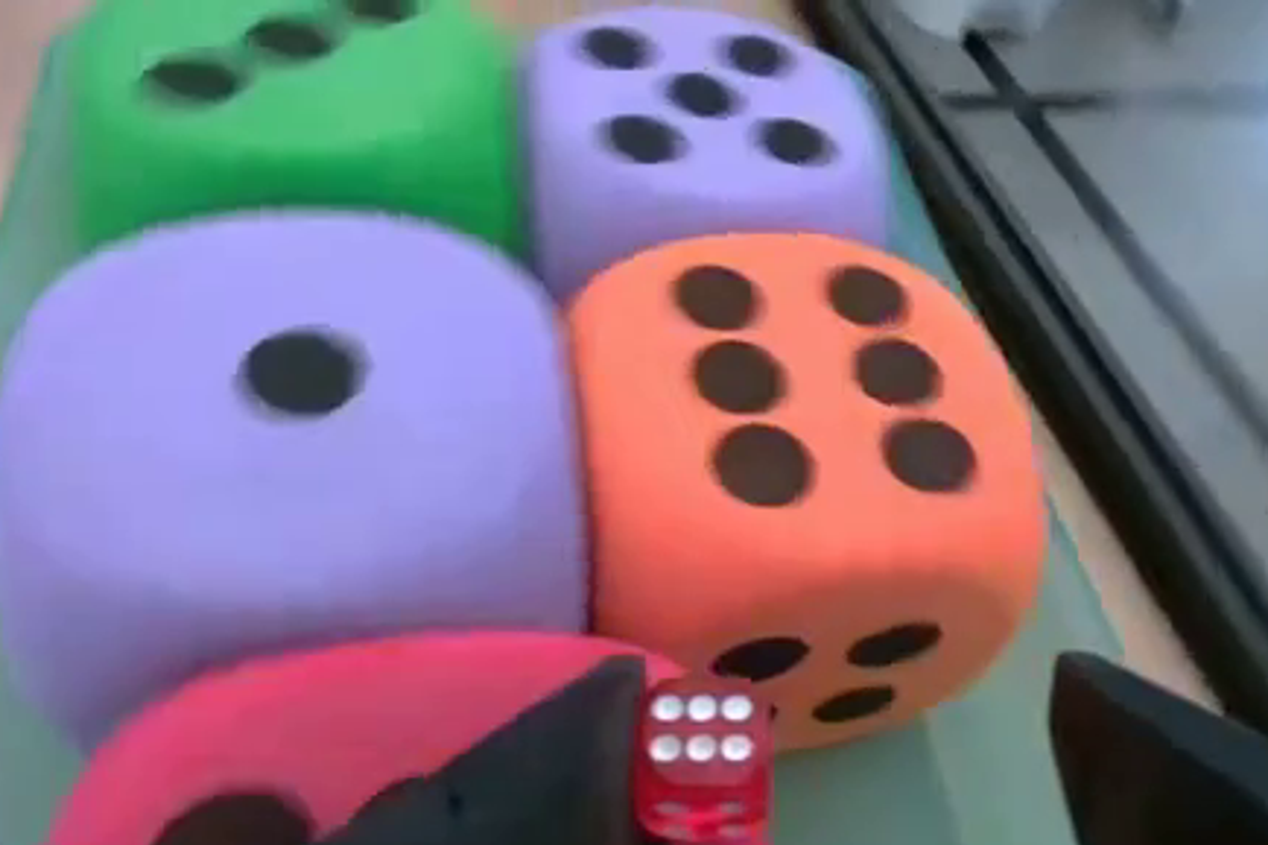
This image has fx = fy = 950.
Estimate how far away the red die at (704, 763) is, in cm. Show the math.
Actual size ≈ 1.6 cm
Endpoints: (704, 676), (704, 837)
Size in the image = 837 − 676 = 161 px
Distance from the camera = focal length × actual size ÷ size in the image = 950 × 1.6 ÷ 161 = 9.4 cm
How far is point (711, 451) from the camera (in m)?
0.14
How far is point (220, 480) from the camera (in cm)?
12.3
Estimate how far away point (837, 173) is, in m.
0.20
